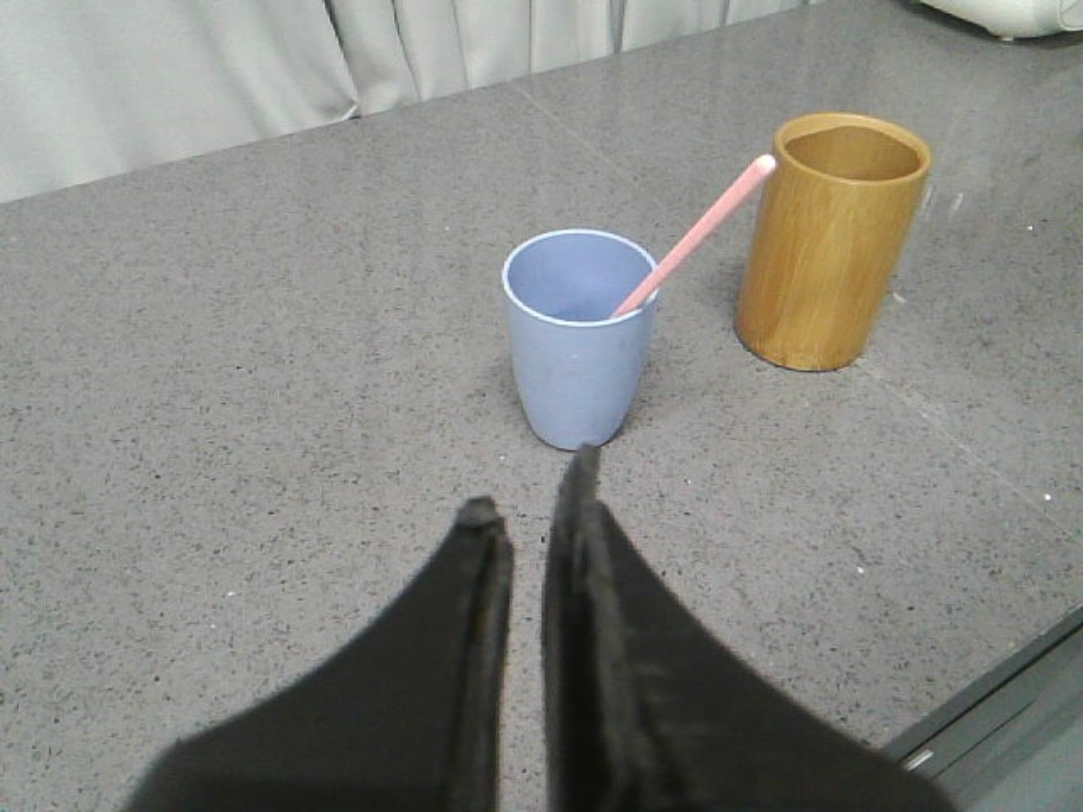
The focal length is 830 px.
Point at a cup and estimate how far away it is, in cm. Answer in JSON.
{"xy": [577, 359], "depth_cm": 39.8}
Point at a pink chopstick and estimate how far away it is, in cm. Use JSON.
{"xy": [762, 168], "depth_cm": 32.2}
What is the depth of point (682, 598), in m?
0.398
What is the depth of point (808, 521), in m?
0.430
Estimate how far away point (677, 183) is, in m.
0.674
